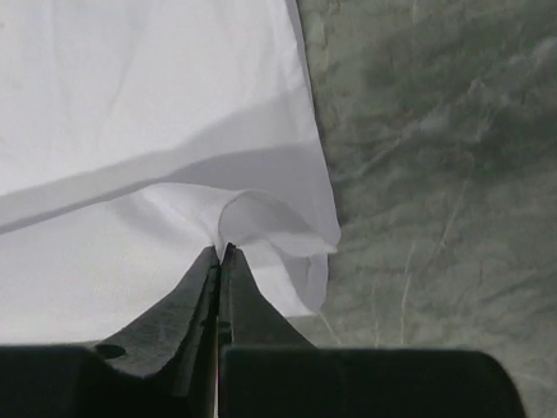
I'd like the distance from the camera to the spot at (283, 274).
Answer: 188 mm
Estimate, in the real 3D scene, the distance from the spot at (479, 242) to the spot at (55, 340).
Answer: 187 mm
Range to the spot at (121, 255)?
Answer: 198 mm
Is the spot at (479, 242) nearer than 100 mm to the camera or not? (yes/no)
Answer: No
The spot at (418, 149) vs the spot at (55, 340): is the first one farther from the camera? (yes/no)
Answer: No
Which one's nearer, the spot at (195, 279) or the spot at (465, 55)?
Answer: The spot at (195, 279)
